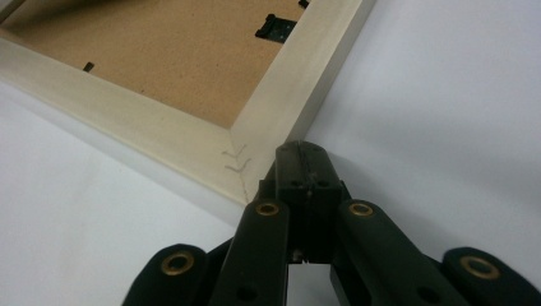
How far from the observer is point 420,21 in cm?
13.6

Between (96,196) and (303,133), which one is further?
(96,196)

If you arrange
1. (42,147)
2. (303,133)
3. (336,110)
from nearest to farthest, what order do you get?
(303,133) → (336,110) → (42,147)

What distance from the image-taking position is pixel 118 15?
0.198 m

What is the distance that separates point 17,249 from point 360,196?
15.7 cm

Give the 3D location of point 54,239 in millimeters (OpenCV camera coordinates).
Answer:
(-100, 40, 128)

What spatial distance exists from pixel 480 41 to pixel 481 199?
75 millimetres

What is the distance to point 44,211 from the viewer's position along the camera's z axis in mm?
135

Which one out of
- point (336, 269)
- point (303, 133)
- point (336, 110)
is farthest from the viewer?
point (336, 110)

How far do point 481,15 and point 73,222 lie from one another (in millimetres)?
216

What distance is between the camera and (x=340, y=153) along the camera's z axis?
0.116 m

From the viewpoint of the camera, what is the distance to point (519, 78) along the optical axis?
11.4 centimetres

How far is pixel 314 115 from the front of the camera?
0.112m

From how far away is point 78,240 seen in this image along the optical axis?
4.90 inches

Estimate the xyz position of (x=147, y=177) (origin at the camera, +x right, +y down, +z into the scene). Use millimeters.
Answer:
(-55, 11, 125)

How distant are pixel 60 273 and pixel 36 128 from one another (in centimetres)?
9.1

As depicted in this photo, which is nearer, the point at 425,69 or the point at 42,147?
the point at 425,69

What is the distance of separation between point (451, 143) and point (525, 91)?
0.125ft

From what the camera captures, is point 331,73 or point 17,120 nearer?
point 331,73

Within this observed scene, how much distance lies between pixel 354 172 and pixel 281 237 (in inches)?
2.38

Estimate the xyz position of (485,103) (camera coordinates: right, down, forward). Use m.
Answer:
(0.088, -0.020, 0.113)

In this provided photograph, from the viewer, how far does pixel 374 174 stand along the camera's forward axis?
110 millimetres

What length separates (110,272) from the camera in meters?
0.115
